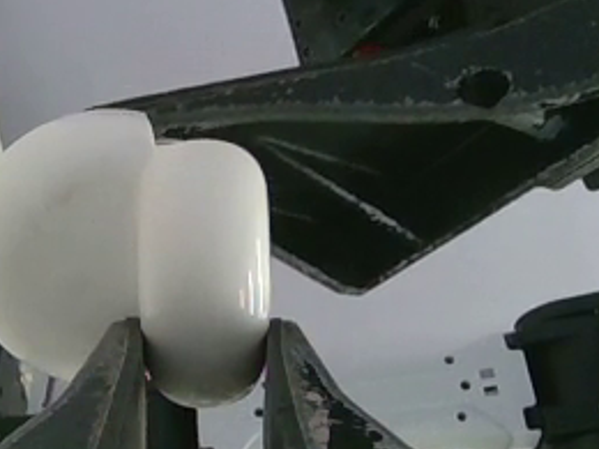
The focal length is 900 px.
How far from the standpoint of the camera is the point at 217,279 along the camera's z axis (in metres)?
0.129

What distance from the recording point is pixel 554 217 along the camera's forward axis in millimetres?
804

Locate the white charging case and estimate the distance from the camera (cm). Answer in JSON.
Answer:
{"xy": [125, 238], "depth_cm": 13.5}

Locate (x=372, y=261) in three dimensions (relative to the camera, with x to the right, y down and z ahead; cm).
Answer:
(1.6, 0.9, 21.1)

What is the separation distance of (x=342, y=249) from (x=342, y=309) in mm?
626

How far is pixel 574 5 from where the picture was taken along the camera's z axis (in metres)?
0.169

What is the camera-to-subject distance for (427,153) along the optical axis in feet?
0.644

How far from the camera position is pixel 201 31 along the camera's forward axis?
740mm

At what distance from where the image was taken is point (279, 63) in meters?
0.760

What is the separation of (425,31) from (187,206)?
11.6 cm

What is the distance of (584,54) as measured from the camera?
0.166 m

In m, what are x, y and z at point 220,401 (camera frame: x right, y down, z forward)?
(-0.012, 0.027, 0.137)

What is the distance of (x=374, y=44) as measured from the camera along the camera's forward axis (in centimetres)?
23.2

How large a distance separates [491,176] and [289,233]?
0.150ft

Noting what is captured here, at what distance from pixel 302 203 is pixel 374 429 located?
10.7cm
